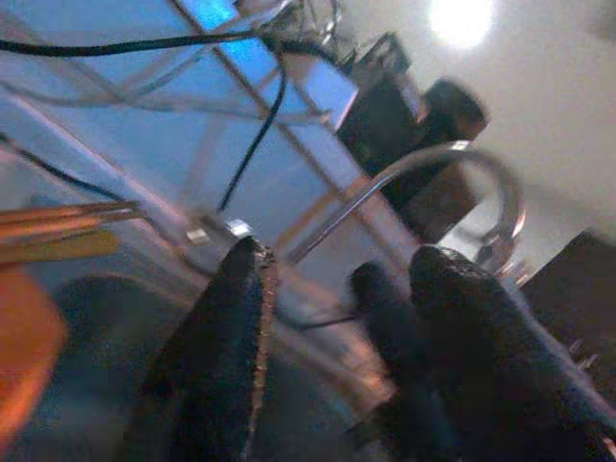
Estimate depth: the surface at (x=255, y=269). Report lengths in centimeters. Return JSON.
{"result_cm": 8.5}
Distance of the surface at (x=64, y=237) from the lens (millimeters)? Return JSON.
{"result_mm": 168}
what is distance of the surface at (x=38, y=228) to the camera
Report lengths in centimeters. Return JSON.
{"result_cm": 15.9}
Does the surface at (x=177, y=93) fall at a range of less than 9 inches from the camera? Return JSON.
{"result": false}
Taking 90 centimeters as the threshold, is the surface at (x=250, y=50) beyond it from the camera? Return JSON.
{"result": false}
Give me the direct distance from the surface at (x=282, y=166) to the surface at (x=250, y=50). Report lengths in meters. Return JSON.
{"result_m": 0.136}
